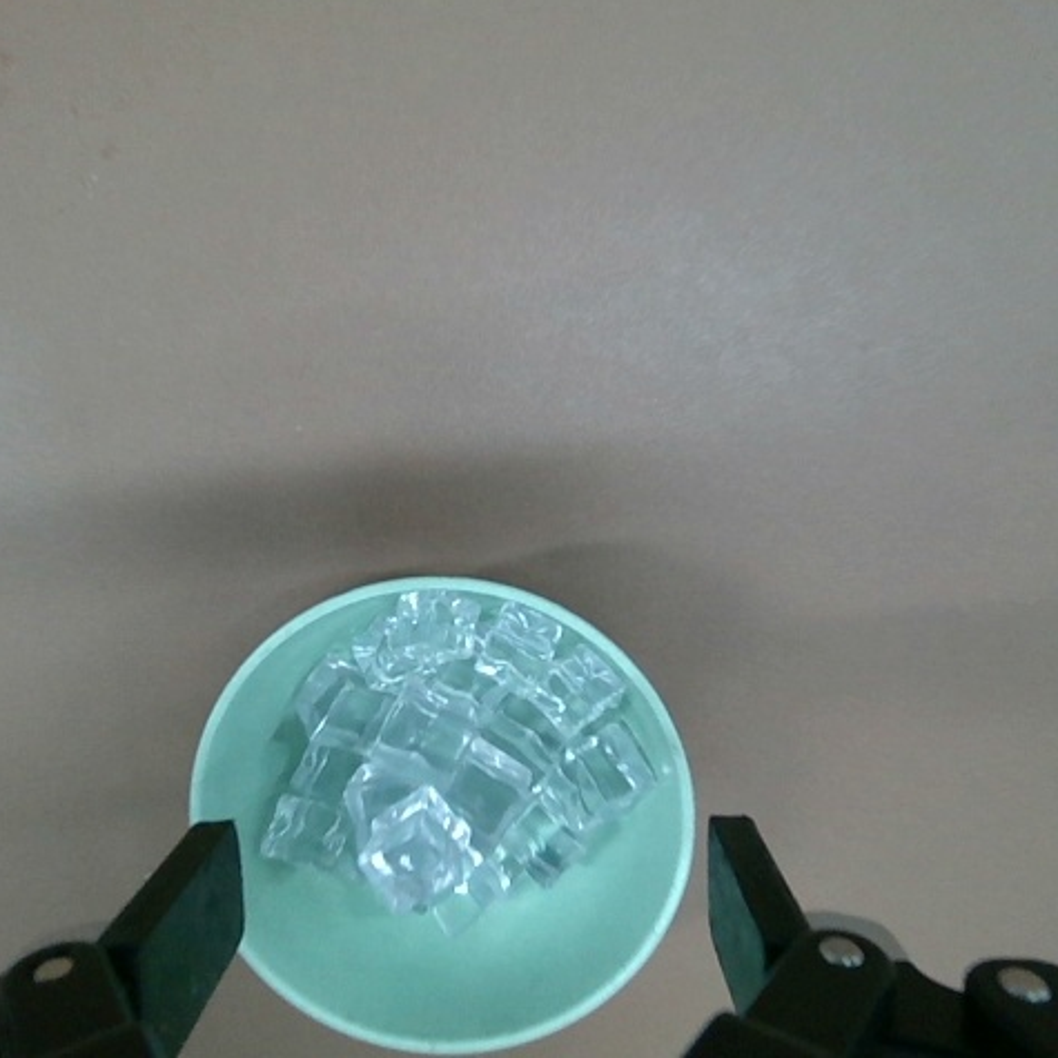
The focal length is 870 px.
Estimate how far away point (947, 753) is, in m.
0.274
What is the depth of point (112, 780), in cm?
28.2
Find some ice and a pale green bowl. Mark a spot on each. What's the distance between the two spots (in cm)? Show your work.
Ice: pixel (415, 858), depth ≈ 25.4 cm
Pale green bowl: pixel (399, 985), depth ≈ 24.9 cm
Offset in the image plane ≈ 3.5 cm
Depth offset = 25.4 - 24.9 = 0.5 cm
Distance = √(offset in the image plane² + depth offset²) = √(3.5² + 0.5²) = 3.5 cm
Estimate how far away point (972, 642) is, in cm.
26.9
